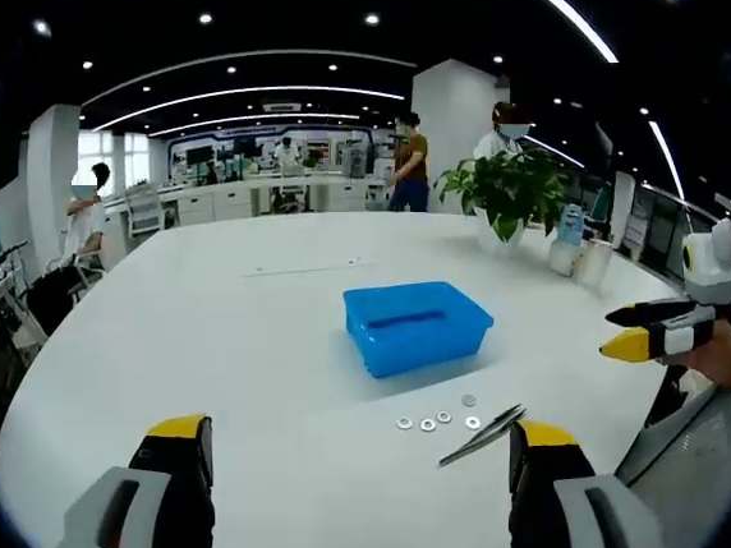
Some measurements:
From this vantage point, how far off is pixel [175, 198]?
Close to 82.8in.
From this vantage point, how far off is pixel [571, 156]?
Close to 147.1in.
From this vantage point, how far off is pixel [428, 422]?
Close to 9.2in.
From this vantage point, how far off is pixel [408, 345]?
Close to 11.0in.
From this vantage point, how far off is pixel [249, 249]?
Close to 25.7in.
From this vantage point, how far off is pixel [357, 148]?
Close to 117.0in.
